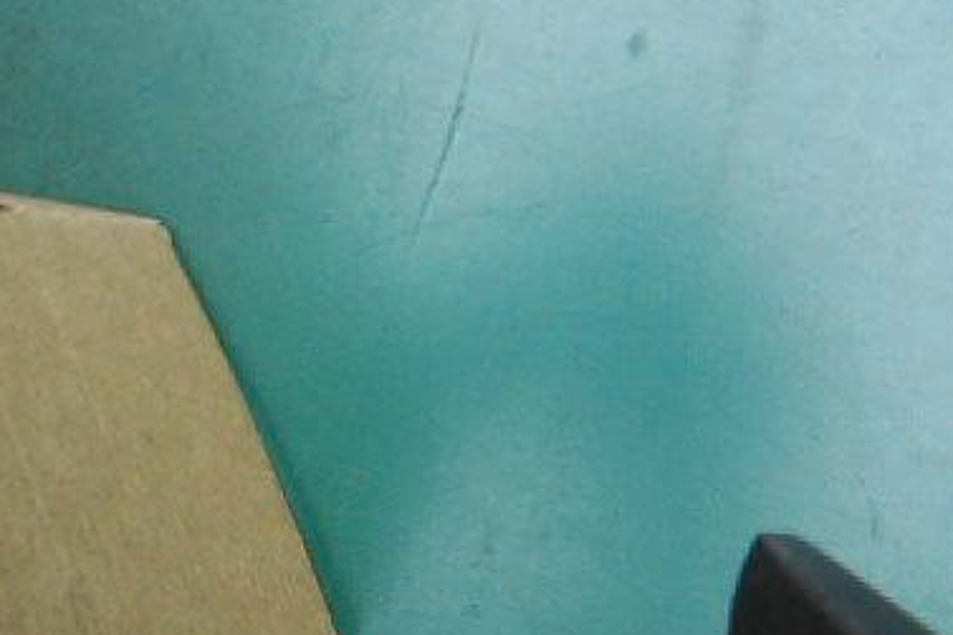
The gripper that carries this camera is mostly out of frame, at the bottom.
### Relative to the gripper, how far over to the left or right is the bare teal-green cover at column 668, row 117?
64 mm right.

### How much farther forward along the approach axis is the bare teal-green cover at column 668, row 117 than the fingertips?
139 mm.

